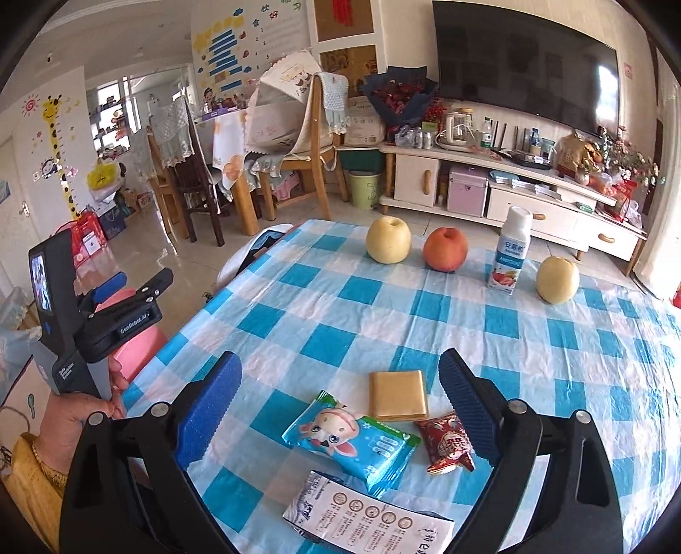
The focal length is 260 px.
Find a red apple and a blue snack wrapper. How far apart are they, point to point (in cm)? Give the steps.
Red apple: at (445, 249), depth ≈ 39.4 cm
Blue snack wrapper: at (374, 453), depth ≈ 19.7 cm
Offset in the image plane ≈ 24.6 cm
Depth offset = 39.4 - 19.7 = 19.7 cm
Straight-line distance = √(offset in the image plane² + depth offset²) = √(24.6² + 19.7²) = 31.5 cm
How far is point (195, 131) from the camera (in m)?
1.024
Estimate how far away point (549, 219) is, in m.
1.082
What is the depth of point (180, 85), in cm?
320.2
